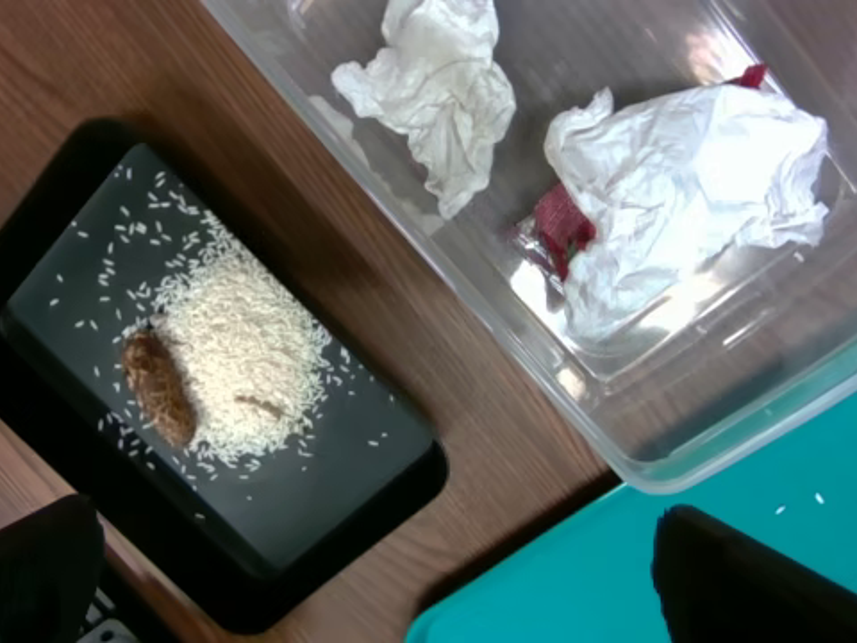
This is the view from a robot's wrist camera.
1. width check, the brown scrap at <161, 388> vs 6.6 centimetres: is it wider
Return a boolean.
False
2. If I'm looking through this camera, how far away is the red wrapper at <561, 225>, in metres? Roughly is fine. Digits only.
0.28
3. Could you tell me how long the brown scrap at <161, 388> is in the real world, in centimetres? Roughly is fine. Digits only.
7
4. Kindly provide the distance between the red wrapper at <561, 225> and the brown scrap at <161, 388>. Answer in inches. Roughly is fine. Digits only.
10
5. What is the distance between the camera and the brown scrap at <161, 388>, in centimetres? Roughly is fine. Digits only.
34
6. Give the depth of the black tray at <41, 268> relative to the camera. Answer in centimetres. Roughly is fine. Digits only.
35
